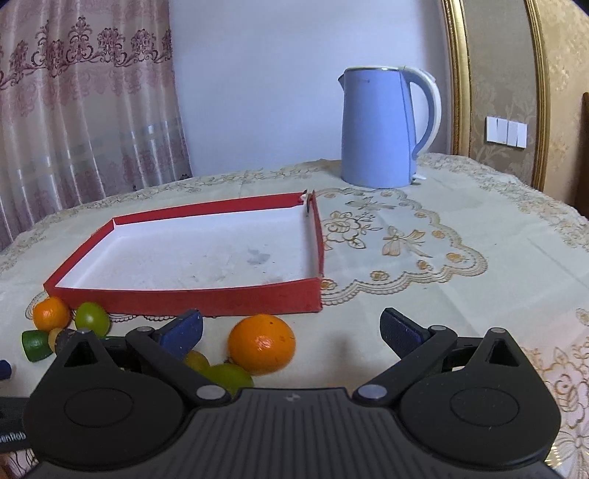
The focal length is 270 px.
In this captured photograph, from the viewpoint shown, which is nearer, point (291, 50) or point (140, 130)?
point (291, 50)

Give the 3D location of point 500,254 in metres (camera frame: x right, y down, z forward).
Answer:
(0.245, 0.011, 0.257)

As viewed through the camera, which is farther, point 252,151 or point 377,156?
point 252,151

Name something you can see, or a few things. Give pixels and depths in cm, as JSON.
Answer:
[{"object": "wall switch", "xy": [503, 132], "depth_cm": 67.4}]

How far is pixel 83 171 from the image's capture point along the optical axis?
2.677ft

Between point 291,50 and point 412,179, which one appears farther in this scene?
point 291,50

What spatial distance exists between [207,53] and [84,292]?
1.23 m

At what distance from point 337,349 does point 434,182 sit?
43.9cm

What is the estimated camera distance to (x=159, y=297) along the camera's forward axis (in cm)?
20.9

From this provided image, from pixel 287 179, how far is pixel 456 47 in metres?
0.74

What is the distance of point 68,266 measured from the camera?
264 mm

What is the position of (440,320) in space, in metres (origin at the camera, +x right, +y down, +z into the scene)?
(0.119, 0.060, 0.192)

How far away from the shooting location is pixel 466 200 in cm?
40.0

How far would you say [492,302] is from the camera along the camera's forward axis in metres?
0.20

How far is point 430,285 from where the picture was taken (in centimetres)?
23.2

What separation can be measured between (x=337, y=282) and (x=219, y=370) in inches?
5.69

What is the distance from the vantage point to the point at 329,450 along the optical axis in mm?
40

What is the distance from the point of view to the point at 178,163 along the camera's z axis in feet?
4.25
